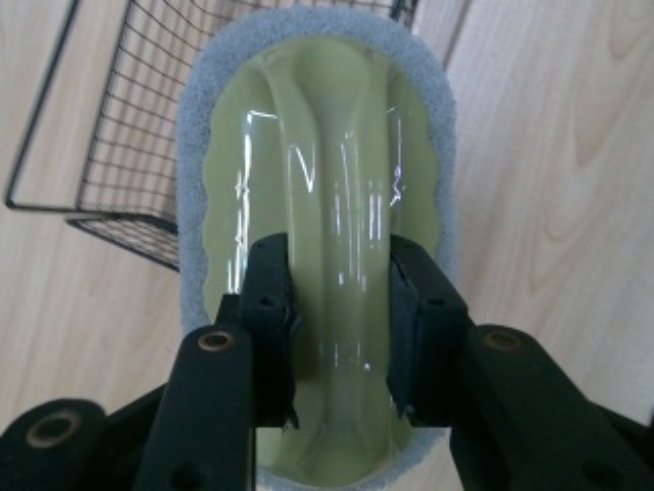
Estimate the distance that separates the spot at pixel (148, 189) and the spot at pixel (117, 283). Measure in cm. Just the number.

8

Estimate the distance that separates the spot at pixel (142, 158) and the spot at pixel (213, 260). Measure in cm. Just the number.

25

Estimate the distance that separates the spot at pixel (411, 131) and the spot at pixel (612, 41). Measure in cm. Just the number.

21

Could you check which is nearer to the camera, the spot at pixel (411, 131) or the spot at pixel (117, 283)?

spot at pixel (411, 131)

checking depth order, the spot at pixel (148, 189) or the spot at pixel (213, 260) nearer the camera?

spot at pixel (213, 260)

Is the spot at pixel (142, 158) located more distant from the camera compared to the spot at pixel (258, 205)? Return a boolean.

true

